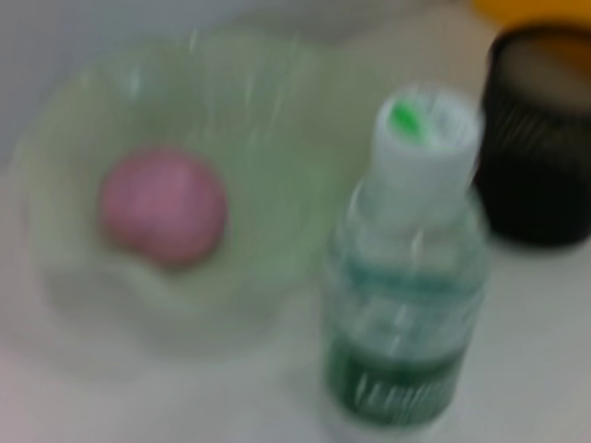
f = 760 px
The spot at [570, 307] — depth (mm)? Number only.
399
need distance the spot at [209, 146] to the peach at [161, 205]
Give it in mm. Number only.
107
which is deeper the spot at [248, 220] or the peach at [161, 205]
spot at [248, 220]
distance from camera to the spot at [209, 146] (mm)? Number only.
478
